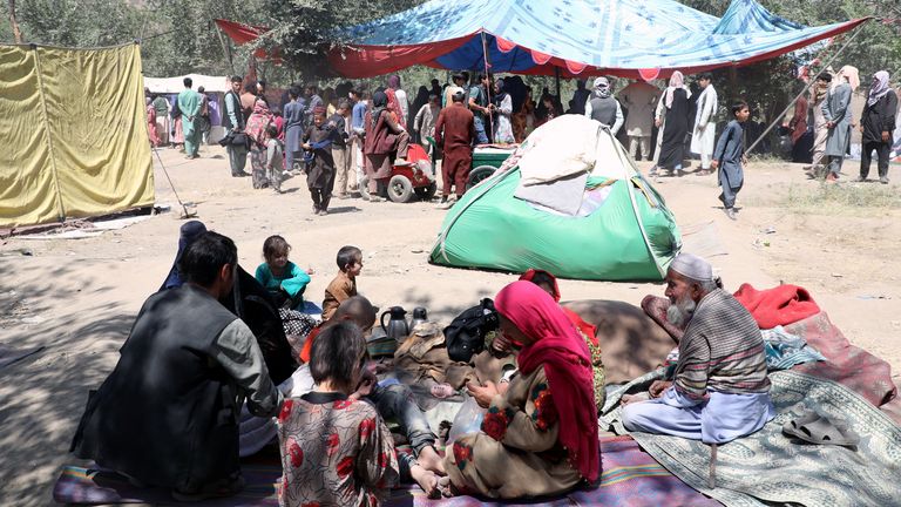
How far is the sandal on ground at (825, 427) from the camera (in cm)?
366.8
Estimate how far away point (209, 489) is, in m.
3.10
